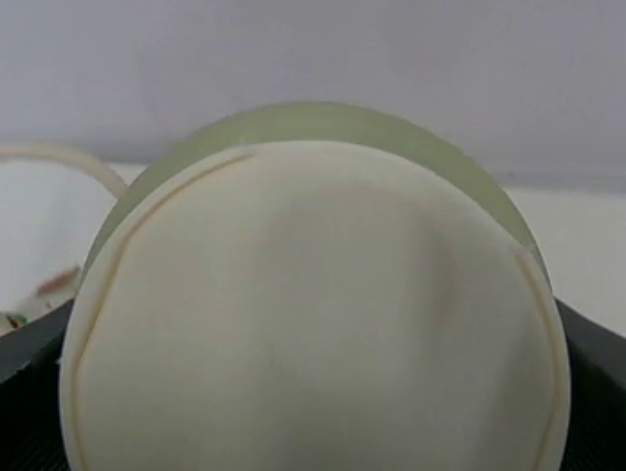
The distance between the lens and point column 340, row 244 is 73 millimetres.
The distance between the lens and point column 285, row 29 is 502 millimetres.
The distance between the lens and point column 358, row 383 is 75 millimetres.
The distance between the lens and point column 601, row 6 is 441 millimetres.
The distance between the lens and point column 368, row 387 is 75 millimetres.
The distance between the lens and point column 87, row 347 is 78 millimetres.
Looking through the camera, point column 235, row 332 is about 74 millimetres away.
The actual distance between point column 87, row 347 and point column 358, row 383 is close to 30 millimetres.
